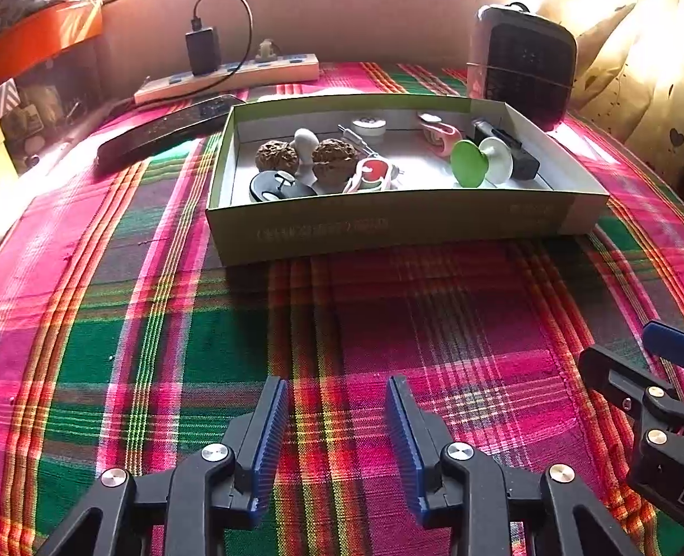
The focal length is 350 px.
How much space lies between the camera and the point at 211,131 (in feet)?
0.946

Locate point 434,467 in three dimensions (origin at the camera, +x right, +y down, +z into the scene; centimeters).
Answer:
(2.2, 4.5, 7.1)

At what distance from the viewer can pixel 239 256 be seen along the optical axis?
0.166m

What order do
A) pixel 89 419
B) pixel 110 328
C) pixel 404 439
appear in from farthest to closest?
pixel 110 328 → pixel 89 419 → pixel 404 439

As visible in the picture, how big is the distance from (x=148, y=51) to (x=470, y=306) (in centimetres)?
64.8

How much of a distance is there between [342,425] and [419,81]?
45.8cm

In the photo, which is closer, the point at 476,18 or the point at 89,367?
the point at 89,367

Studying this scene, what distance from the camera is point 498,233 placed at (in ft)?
0.597

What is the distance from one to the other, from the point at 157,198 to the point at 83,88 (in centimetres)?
43.6

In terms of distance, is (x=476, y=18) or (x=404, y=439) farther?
(x=476, y=18)

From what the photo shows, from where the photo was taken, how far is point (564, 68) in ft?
0.811

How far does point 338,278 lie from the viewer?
0.164 m

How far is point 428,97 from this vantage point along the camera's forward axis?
0.255 m

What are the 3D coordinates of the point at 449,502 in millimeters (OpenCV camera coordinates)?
(24, 49, 62)

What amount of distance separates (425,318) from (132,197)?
0.731ft

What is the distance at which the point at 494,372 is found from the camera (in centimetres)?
13.1

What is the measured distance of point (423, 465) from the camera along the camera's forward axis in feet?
0.231

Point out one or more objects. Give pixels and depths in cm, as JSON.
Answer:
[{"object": "box", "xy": [391, 221], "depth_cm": 16.4}]
